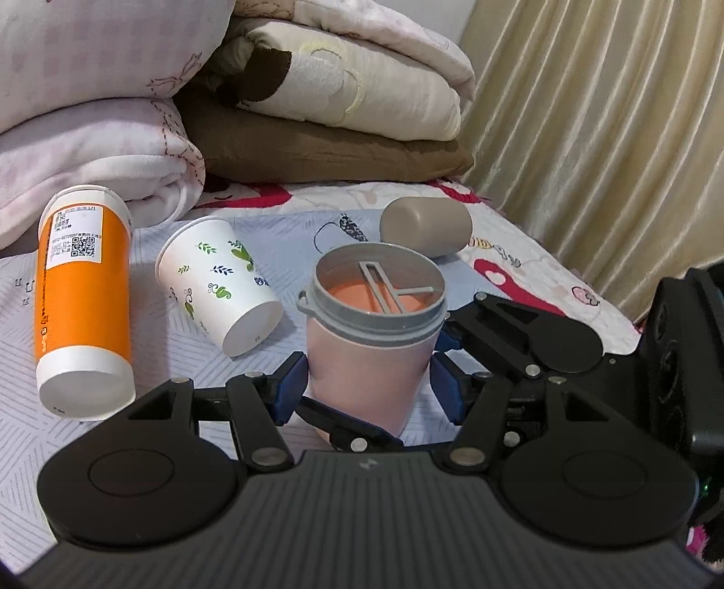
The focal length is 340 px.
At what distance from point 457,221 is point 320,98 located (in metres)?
0.263

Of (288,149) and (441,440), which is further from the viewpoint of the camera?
(288,149)

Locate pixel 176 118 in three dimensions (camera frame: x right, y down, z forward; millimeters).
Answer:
(-215, -186, 309)

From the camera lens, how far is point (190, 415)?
0.244 ft

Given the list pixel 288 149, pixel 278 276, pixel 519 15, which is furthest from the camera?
pixel 519 15

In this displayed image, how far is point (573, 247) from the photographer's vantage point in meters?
0.869

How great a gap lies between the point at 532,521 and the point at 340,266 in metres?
0.131

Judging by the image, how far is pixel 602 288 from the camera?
770 mm

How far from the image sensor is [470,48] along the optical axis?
1054 mm

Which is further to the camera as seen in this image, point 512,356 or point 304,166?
point 304,166

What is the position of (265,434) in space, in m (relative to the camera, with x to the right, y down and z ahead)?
(-0.023, 0.035, 0.069)

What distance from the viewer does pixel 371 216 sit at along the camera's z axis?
464 millimetres

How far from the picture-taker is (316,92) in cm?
42.2

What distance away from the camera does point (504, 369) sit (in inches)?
6.03

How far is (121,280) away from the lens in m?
0.168

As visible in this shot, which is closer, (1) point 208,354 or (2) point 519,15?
(1) point 208,354

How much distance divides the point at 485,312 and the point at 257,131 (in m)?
0.401

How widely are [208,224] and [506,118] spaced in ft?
3.847

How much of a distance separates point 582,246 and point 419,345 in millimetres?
974

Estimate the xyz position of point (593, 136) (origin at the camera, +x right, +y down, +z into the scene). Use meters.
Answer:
(0.696, -0.439, 0.780)

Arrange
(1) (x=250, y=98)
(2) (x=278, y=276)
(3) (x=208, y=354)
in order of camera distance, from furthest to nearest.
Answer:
(1) (x=250, y=98) → (2) (x=278, y=276) → (3) (x=208, y=354)

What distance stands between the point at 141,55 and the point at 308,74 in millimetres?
245

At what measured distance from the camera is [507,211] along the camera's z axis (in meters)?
1.120
